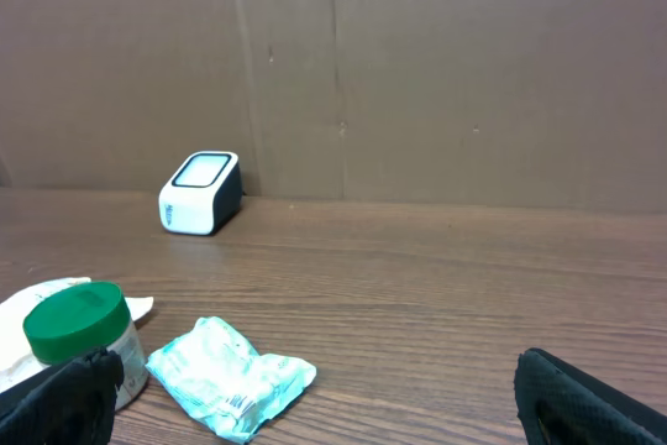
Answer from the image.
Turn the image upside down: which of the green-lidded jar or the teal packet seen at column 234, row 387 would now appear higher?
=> The teal packet
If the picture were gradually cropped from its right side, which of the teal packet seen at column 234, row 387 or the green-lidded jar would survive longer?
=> The green-lidded jar
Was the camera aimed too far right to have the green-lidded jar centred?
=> Yes
